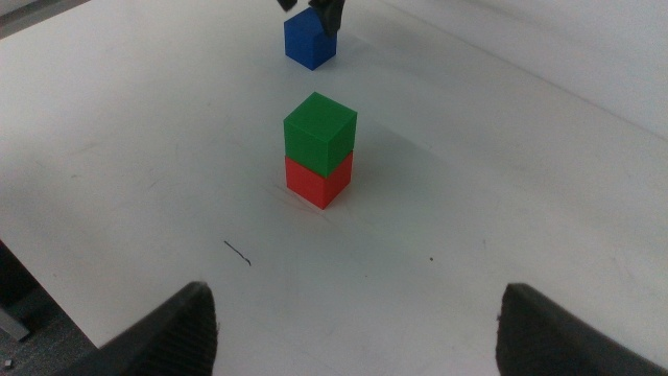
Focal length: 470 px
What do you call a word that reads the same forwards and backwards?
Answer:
A word that reads the same both ways is called a palindrome.
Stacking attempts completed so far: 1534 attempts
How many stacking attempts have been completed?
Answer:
1534 stacking attempts have been completed.
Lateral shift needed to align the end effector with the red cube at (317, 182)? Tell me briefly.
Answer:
Approximately 2.4 centimetres left.
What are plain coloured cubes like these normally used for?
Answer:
Stacking and building
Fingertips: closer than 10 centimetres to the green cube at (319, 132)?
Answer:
no
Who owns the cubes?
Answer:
I can't tell from the photo who owns them.
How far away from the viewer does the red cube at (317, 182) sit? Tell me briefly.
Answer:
47.0 centimetres or so.
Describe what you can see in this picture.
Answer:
A green cube is stacked on a red cube on a pale, scuffed surface, with a blue cube behind them near a dark object at the top edge, and two dark gripper fingers at the bottom.
